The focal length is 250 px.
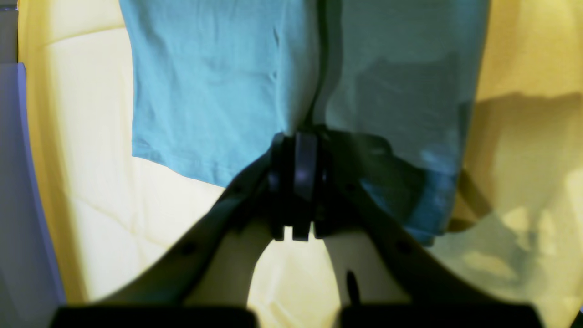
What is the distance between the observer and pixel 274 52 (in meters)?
0.156

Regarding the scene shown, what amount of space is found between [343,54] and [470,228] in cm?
11.3

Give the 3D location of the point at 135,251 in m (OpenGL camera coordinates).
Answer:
(-0.211, -0.111, -0.322)

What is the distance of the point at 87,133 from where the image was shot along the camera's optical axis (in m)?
0.317

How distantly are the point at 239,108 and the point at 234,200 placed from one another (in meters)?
0.116

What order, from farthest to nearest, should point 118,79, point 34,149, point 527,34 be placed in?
point 34,149 > point 118,79 > point 527,34

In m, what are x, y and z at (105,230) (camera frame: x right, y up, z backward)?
(-0.276, -0.092, -0.355)

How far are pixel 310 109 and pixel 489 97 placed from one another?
0.085m

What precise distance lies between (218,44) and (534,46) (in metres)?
0.177

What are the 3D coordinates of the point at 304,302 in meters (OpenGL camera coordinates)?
(0.007, -0.107, -0.195)

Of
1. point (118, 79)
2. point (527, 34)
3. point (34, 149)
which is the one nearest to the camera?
point (527, 34)

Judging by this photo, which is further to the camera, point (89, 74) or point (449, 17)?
point (89, 74)

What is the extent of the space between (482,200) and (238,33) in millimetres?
175

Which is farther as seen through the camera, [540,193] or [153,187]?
[153,187]

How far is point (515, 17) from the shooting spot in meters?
0.099

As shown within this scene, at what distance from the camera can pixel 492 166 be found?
0.116 m

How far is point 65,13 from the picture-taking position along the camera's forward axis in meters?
0.276

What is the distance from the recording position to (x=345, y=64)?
0.438 feet

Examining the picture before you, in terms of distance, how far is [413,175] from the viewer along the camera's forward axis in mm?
125

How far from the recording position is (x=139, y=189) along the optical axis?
0.926 ft

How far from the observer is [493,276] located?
0.415ft

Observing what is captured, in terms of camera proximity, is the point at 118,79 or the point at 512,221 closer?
the point at 512,221

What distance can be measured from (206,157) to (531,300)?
227 mm
